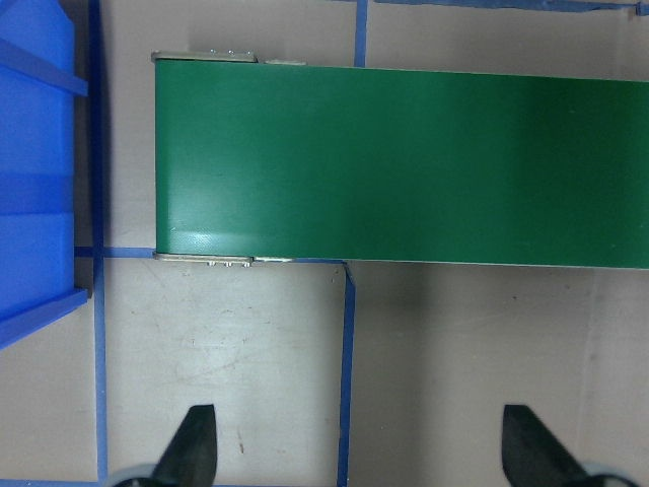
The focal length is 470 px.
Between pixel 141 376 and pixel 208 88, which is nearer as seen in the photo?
pixel 208 88

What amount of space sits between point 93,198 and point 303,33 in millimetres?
246

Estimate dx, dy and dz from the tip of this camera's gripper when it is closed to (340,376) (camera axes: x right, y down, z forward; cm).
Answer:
(-0.1, 7.4, 30.3)

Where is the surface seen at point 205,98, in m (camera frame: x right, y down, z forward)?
(-0.096, -0.111, 0.363)

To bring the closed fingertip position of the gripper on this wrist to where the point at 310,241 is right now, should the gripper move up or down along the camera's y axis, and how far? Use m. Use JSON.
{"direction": "up", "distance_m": 0.059}

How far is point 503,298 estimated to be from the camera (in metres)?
0.458

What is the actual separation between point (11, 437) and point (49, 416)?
0.045 metres

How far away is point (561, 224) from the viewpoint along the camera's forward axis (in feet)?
1.236

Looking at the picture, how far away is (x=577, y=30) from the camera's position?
429mm

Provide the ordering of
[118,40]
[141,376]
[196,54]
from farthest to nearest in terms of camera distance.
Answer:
[141,376] > [118,40] > [196,54]

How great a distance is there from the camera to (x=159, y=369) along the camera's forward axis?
1.506 feet

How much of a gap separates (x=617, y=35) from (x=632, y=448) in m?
0.410

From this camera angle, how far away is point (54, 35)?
371 millimetres

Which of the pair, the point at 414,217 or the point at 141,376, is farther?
the point at 141,376

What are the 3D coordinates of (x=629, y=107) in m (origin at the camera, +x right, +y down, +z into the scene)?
(0.236, -0.107, 0.368)

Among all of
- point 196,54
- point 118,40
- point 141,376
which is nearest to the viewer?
point 196,54

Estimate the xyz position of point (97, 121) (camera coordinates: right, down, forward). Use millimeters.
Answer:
(-212, -111, 430)

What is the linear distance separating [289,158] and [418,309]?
19.8 cm

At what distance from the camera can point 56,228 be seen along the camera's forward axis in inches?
15.60

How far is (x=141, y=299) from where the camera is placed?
1.478 ft

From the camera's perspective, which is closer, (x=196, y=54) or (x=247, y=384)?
(x=196, y=54)

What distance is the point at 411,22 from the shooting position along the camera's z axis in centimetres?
42.5

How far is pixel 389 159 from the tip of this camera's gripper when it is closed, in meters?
0.246

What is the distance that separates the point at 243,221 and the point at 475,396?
0.951 feet

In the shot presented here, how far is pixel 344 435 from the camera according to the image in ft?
1.544

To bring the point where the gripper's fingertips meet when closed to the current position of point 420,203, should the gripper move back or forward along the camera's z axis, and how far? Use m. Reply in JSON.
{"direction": "forward", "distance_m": 0.214}

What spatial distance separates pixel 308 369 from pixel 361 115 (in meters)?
0.249
